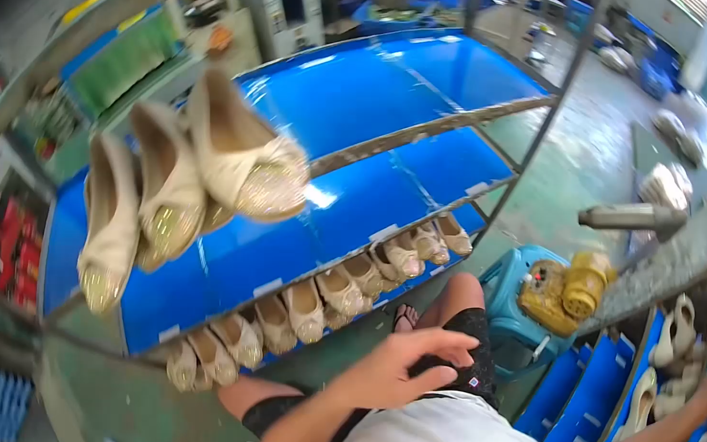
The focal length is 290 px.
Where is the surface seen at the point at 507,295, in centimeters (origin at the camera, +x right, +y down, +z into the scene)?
(44.1, 21.0, 74.3)

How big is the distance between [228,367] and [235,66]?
185.1 cm

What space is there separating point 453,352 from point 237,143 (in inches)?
13.87

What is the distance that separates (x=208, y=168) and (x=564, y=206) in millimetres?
1739

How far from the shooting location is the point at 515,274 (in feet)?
2.499

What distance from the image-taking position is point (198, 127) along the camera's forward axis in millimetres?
284

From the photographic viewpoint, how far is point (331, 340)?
1.260 metres

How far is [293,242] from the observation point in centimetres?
66.3

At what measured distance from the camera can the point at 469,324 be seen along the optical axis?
66.7cm

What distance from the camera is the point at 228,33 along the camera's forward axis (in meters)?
1.496

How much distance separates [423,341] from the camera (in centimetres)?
29.3

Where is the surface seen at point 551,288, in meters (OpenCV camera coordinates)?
(0.540, 0.174, 0.655)

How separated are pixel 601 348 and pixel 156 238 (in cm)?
118.7

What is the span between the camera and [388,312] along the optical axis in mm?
1176

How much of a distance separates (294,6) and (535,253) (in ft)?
8.231

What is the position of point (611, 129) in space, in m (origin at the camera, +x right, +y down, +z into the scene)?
(2.253, -0.887, 1.748)

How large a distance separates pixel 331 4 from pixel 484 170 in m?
1.918

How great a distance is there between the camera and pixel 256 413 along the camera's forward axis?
0.549 meters
